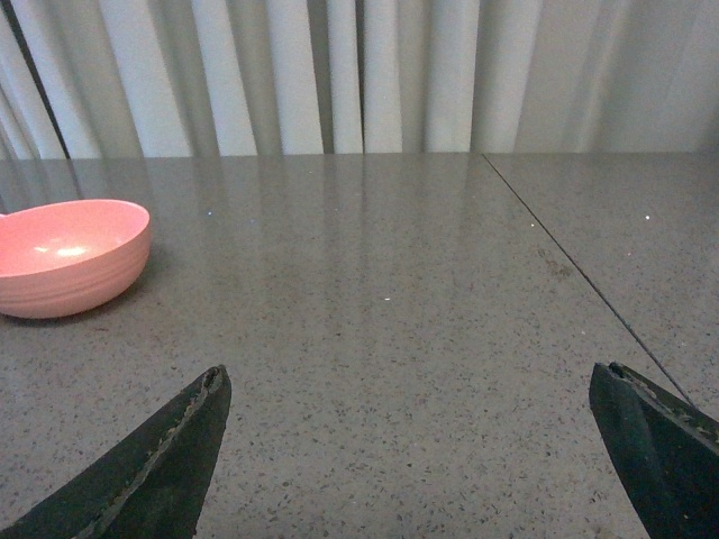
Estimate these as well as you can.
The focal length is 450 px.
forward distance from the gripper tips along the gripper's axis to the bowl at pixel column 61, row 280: 16 cm
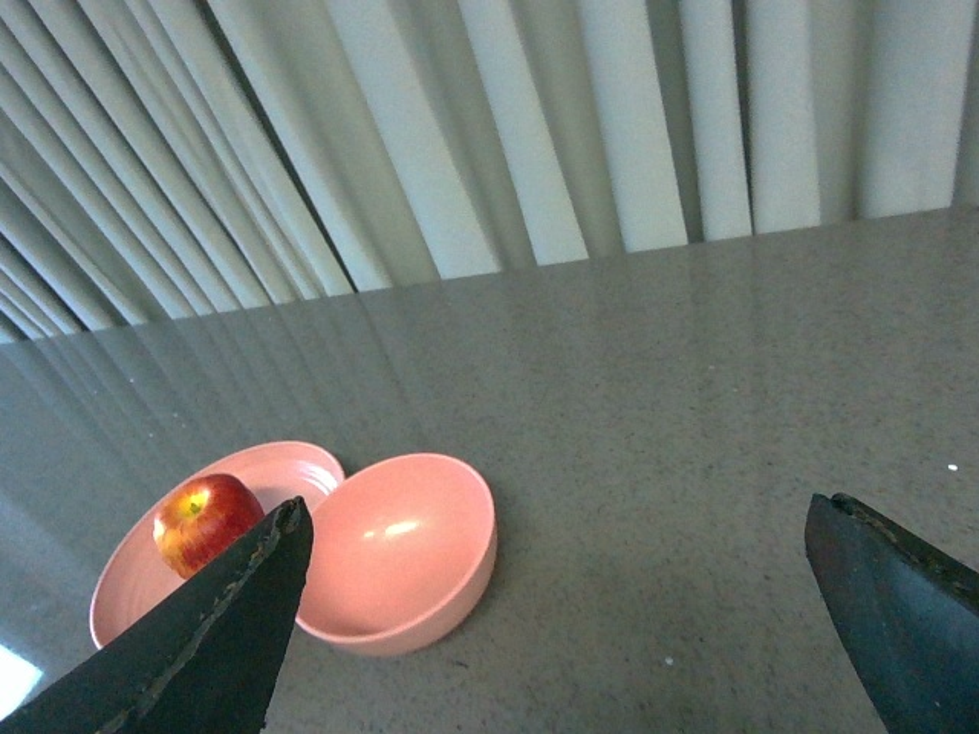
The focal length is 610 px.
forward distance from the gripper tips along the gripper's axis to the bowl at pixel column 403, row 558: 21 cm
